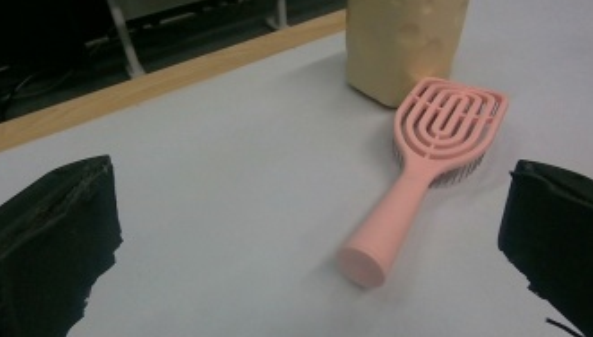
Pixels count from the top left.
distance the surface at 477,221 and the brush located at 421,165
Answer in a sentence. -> The straight-line distance between the surface at 477,221 and the brush located at 421,165 is 5.2 cm.
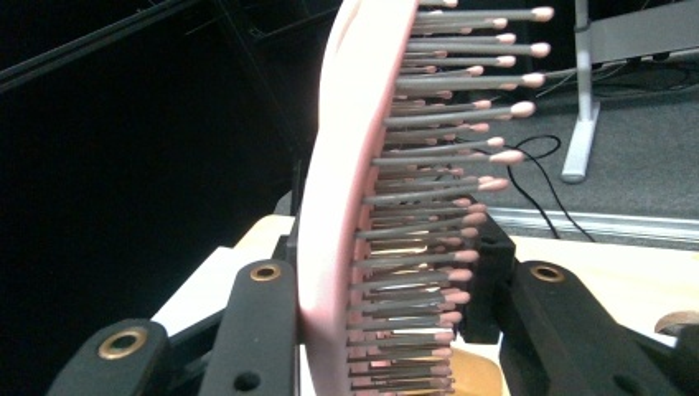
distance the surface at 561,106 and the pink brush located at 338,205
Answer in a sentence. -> The straight-line distance between the surface at 561,106 and the pink brush located at 338,205 is 180.5 cm.
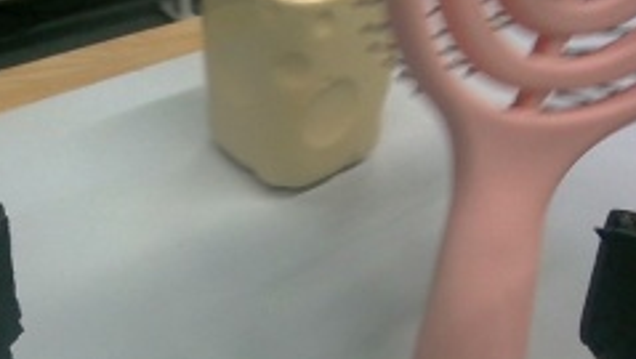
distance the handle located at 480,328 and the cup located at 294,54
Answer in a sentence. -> The straight-line distance between the handle located at 480,328 and the cup located at 294,54 is 17.5 cm.
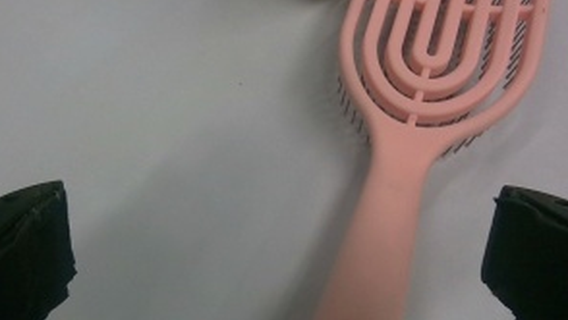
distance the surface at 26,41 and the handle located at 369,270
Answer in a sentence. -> The straight-line distance between the surface at 26,41 and the handle located at 369,270 is 21.6 cm.
